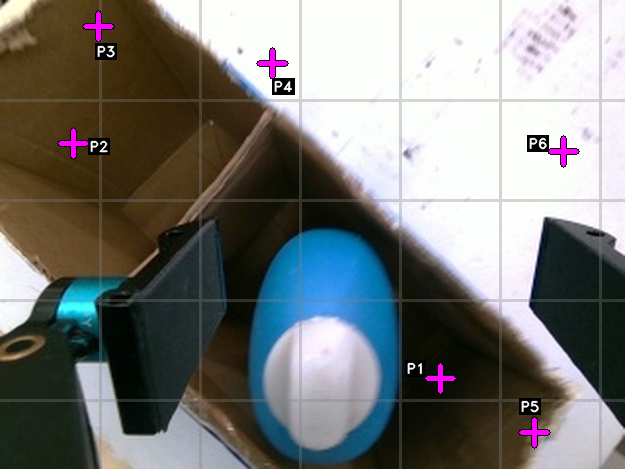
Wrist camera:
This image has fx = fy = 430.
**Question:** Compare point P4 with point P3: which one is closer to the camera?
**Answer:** Point P3.

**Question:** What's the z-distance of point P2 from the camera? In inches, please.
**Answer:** Roughly 9.4 inches.

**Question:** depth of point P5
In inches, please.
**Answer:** Roughly 6.0 inches.

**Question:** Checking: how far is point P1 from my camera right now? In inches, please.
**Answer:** Roughly 10.4 inches.

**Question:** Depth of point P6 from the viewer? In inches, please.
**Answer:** Roughly 12.5 inches.

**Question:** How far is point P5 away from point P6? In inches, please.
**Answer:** Roughly 9.6 inches.

